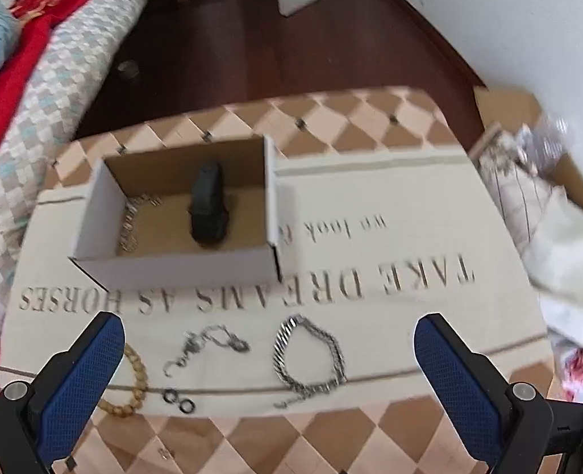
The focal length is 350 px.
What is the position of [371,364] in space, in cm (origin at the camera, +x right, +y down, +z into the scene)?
(6.8, 10.7, 27.7)

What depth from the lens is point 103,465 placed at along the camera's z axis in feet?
0.751

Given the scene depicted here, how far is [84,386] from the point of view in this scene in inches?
3.00

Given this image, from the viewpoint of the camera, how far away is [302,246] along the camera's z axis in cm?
33.9

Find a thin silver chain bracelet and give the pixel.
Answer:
(213,335)

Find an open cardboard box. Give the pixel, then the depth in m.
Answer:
(180, 263), 0.273 m

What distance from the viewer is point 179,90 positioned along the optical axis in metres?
1.230

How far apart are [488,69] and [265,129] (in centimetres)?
104.4

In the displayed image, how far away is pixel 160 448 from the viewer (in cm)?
24.2

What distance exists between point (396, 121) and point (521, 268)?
24.1 cm

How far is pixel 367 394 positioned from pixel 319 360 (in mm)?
50

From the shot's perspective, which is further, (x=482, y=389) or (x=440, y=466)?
(x=440, y=466)

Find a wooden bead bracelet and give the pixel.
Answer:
[139, 385]

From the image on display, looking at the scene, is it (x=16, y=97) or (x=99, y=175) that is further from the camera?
(x=16, y=97)

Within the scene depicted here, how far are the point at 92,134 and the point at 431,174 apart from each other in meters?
1.222

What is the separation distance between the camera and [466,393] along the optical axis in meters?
0.075

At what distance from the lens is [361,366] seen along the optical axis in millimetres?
276

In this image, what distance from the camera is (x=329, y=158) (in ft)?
1.297

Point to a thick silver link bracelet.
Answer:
[309,360]

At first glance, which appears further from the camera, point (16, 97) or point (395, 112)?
point (16, 97)

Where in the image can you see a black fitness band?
[209, 203]

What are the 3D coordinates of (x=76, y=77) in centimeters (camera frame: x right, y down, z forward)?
(-44.2, -32.8, 57.2)
